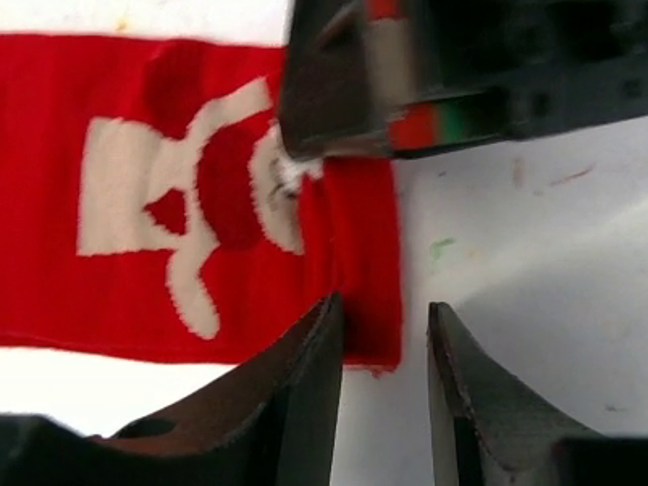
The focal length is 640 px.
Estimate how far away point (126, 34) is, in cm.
17.6
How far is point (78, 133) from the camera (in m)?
0.163
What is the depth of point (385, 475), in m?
0.165
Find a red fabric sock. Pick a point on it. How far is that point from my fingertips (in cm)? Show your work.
Where the fingertips would meet: pixel (384, 315), depth ≈ 14.9 cm
Red fabric sock: pixel (100, 202), depth ≈ 16.1 cm
Ahead = object depth - fingertip depth = 16.1 - 14.9 = 1.2 cm
Right of the fingertips ≈ -7.3 cm
Down from the fingertips ≈ -2.7 cm
Distance = √(ahead² + right² + down²) = √(1.2² + (-7.3)² + (-2.7)²) = 7.9 cm
